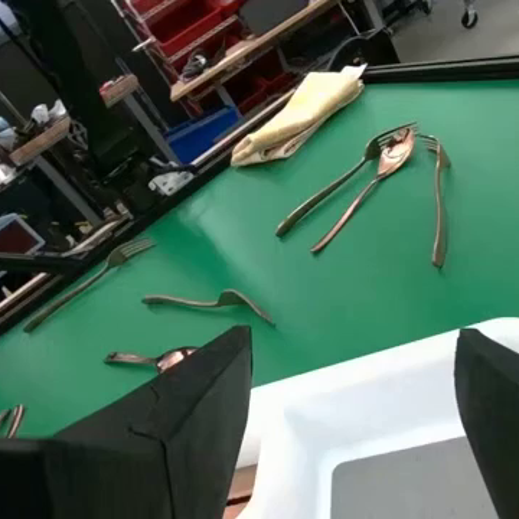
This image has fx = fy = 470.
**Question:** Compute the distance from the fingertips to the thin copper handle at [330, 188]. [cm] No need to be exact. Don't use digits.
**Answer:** thirty-seven centimetres

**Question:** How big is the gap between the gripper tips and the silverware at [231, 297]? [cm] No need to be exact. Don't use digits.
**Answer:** thirty centimetres

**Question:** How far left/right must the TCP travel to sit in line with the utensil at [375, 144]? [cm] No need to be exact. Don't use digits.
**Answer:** right: six centimetres

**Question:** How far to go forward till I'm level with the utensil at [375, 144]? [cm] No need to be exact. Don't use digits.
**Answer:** thirty-nine centimetres

